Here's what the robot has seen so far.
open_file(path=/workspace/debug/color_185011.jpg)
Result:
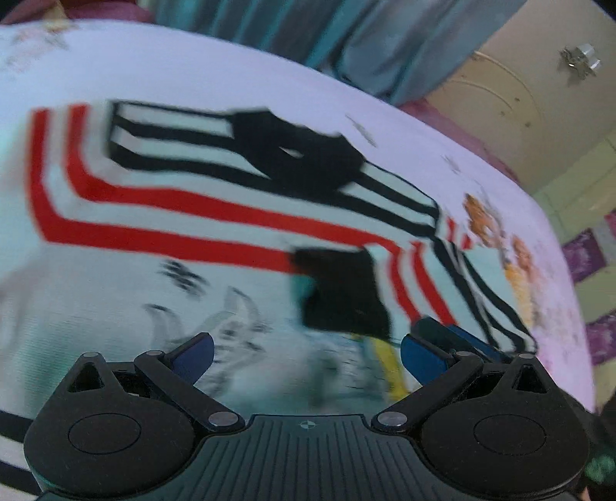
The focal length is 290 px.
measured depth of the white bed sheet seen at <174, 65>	0.251 m
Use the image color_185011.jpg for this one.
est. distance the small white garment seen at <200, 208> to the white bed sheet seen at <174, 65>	0.214 m
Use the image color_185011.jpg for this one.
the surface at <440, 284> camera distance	0.286 m
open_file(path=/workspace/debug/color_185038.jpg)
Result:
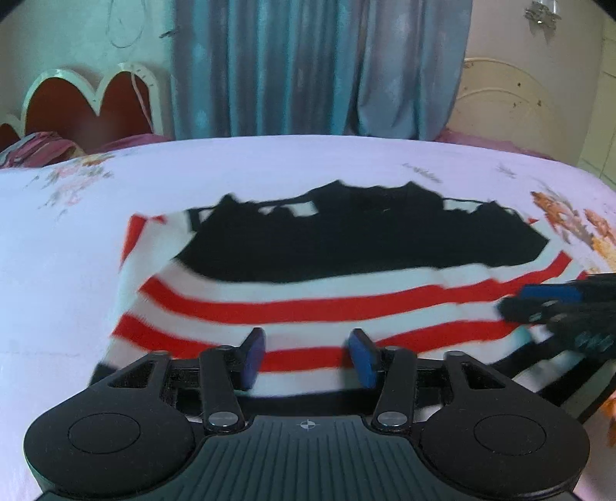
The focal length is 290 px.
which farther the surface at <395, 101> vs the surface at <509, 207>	The surface at <395, 101>
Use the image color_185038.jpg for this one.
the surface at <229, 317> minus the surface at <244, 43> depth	-0.869 m
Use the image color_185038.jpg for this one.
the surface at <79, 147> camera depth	1.052 m
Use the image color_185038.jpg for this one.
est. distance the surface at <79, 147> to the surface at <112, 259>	1.457 m
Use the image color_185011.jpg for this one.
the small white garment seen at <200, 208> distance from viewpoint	0.204 m
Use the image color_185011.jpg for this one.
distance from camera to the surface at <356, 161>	0.310 m
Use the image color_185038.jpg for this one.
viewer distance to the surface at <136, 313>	0.152 m
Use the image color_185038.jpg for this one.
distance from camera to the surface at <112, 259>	0.222 m
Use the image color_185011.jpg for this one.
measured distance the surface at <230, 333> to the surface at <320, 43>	1.487 m
